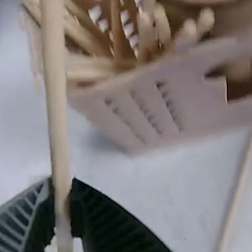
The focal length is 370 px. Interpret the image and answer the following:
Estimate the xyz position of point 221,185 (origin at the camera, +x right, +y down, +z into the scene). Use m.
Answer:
(0.070, 0.044, 0.291)

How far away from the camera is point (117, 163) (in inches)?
12.17

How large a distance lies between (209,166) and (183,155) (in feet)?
0.069

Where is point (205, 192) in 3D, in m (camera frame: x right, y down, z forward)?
(0.059, 0.050, 0.293)

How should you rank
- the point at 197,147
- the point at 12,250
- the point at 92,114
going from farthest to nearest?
the point at 197,147 > the point at 92,114 > the point at 12,250

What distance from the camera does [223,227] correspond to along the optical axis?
287mm

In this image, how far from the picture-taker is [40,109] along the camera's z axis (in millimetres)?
338

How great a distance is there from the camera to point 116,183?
307mm

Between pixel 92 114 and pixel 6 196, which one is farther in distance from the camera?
pixel 6 196

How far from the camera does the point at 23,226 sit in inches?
4.17

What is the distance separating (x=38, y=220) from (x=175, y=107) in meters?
0.145

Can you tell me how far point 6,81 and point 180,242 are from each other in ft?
0.704

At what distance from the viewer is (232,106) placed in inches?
10.24

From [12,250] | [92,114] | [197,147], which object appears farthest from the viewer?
[197,147]

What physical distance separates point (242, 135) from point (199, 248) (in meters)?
0.089

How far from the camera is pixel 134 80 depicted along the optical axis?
190mm

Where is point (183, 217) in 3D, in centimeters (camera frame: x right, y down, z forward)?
(4.2, 6.9, 29.3)

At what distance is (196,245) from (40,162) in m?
0.145

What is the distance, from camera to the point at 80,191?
129 millimetres

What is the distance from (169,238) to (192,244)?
17 millimetres

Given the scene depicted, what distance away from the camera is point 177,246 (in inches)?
11.45

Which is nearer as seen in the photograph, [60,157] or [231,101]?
[60,157]

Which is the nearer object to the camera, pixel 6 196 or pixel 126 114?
pixel 126 114
